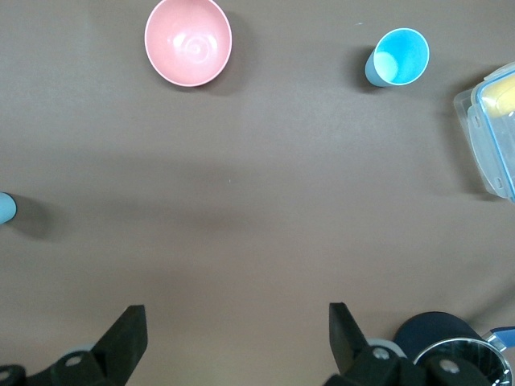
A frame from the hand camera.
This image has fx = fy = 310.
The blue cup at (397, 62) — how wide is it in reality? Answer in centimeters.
That'd be about 8.0 centimeters.
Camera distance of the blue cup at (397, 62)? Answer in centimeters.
About 49.6 centimeters.
